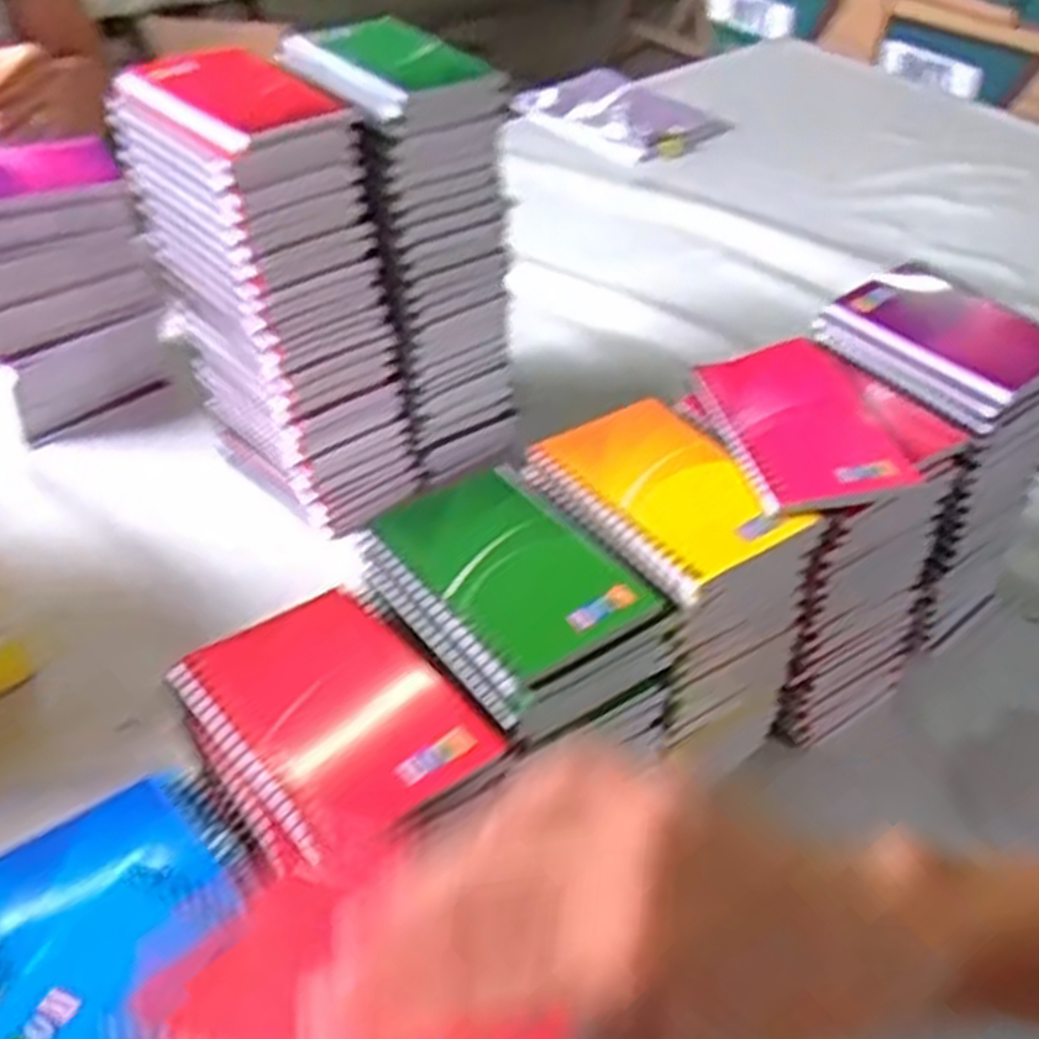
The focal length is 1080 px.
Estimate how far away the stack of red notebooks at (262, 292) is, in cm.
72.5
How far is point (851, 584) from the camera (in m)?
0.58
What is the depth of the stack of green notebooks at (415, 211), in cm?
76.9
